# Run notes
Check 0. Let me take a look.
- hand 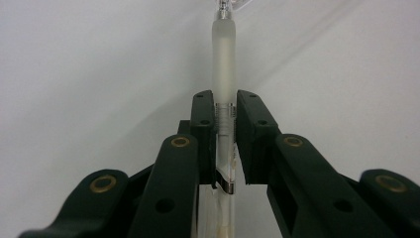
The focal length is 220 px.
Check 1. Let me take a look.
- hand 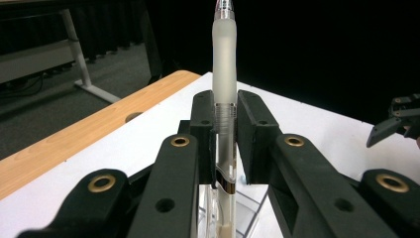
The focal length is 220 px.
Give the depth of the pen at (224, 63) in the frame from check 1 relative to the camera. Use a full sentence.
The camera is separated from the pen at (224, 63) in the frame from check 1 by 94 mm.
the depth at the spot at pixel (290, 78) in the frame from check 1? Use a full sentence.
The estimated depth of the spot at pixel (290, 78) in the frame from check 1 from the camera is 631 mm.
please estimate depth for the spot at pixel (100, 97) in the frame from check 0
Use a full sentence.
In camera coordinates, the spot at pixel (100, 97) in the frame from check 0 has a depth of 129 mm.
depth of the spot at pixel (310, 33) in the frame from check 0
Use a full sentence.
The estimated depth of the spot at pixel (310, 33) in the frame from check 0 from the camera is 137 mm.
